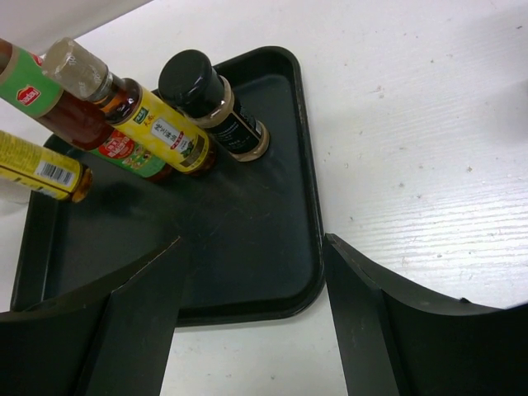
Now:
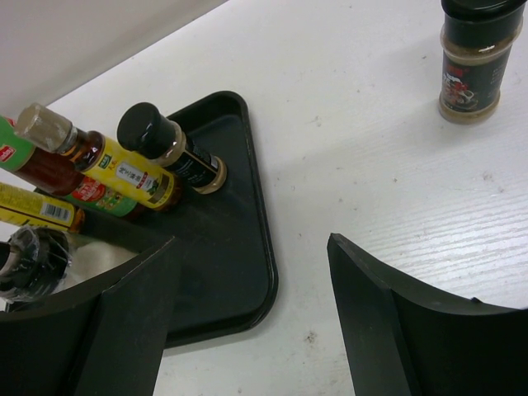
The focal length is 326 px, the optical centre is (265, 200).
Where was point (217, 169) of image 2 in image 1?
[260, 136]
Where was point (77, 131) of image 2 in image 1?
[113, 77]
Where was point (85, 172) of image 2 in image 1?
[117, 126]
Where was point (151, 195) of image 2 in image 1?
[184, 158]
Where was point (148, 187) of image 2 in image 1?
[183, 149]
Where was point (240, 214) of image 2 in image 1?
[283, 189]
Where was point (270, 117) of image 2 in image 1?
[323, 82]
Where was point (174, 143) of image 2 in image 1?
[222, 103]
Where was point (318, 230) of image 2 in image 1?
[373, 216]
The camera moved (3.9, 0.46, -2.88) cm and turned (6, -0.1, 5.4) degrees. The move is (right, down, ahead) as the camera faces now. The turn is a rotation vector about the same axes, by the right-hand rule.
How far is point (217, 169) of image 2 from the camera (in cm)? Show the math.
In image 1: (260, 136)
Lens distortion: small
Corrected for the turn = (260, 136) rotated by (-6, 0.1, -5.4) degrees = (256, 172)
Shift in x = 256 - 217 = 39 px
Pixels from centre = 256 - 265 = -9 px
Depth = (focal length · move right - pixels from centre · move ahead) / shift = (326 · 3.9 - (-9) · (-2.88)) / 39 = (1271.4 - 25.92) / 39 = 1245.48 / 39 = 31.9 cm
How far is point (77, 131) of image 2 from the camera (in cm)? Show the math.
In image 1: (113, 77)
Lens distortion: small
Corrected for the turn = (113, 77) rotated by (-6, 0.1, -5.4) degrees = (109, 129)
Shift in x = 109 - 77 = 32 px
Pixels from centre = 109 - 265 = -156 px
Depth = (focal length · move right - pixels from centre · move ahead) / shift = (326 · 3.9 - (-156) · (-2.88)) / 32 = (1271.4 - 449.28) / 32 = 822.12 / 32 = 25.7 cm
